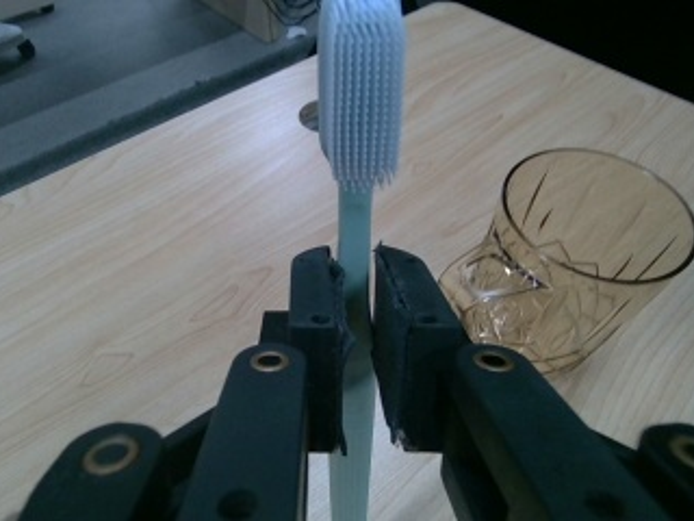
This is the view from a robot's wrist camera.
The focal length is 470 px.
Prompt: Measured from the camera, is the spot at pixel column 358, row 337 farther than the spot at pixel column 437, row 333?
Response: yes

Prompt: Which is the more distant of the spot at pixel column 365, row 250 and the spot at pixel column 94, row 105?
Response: the spot at pixel column 94, row 105

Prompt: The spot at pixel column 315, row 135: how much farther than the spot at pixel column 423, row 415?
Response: 30.9 cm

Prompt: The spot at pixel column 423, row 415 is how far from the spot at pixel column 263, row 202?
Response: 27.8 cm

